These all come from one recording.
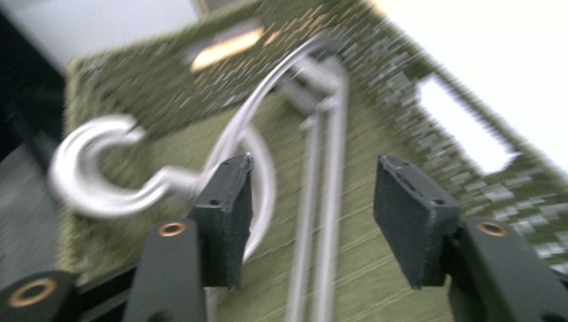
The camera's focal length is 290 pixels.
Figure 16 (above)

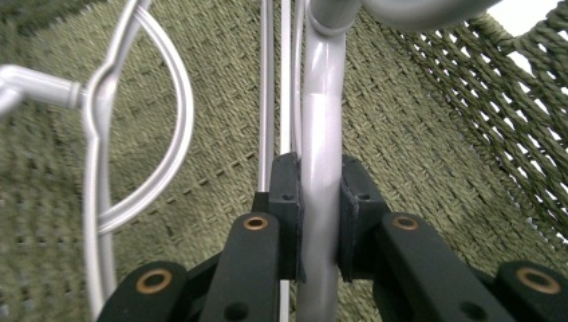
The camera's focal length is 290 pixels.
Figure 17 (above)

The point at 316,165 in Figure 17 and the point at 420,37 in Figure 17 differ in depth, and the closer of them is the point at 316,165 in Figure 17.
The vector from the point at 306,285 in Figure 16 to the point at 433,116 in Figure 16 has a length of seven inches.
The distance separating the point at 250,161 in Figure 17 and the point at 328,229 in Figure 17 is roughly five inches.
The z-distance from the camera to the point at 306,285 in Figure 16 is nine inches.
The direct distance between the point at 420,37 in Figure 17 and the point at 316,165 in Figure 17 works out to six inches.
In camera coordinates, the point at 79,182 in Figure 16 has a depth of seven inches.
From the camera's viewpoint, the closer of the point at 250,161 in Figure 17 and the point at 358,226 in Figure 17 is the point at 358,226 in Figure 17.
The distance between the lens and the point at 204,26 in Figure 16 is eleven inches.
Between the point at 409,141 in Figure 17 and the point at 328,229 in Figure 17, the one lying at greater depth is the point at 409,141 in Figure 17.
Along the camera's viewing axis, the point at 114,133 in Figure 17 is eight inches out.
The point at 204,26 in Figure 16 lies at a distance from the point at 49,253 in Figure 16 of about forty-one inches.
